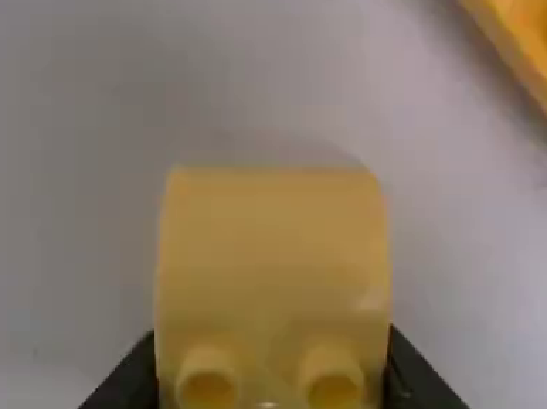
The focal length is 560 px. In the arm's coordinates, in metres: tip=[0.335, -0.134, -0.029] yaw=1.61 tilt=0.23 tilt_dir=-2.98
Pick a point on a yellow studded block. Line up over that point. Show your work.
Yellow studded block: at (271, 249)
Going straight down, the gripper lands at: (271, 355)
Gap right in the picture ≈ 0.000 m
Gap up in the picture ≈ 0.027 m
Picture right, in the arm's axes = (cos(yaw), sin(yaw)) = (cos(1.61), sin(1.61)) = (-0.039, 0.999)
Picture up, in the arm's axes = (-sin(yaw), cos(yaw)) = (-0.999, -0.039)
Move = gap right * picture right + gap up * picture up = 0.000 * (-0.039, 0.999) + 0.027 * (-0.999, -0.039) = (-0.027, -0.001) m
Target = tip + move = (0.335, -0.134) + (-0.027, -0.001) = (0.308, -0.135) m
Distance to move = sqrt((-0.027)^2 + (-0.001)^2) = 0.027 m
Already lined up (within 0.02 m)? 0.027 >= 0.02, so no
